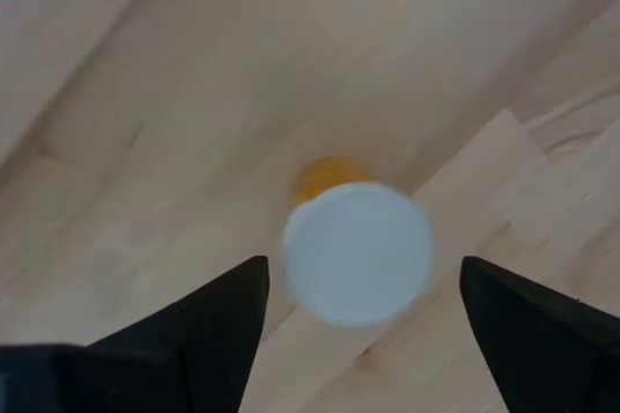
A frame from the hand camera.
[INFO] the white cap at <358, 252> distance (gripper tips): 0.7 centimetres
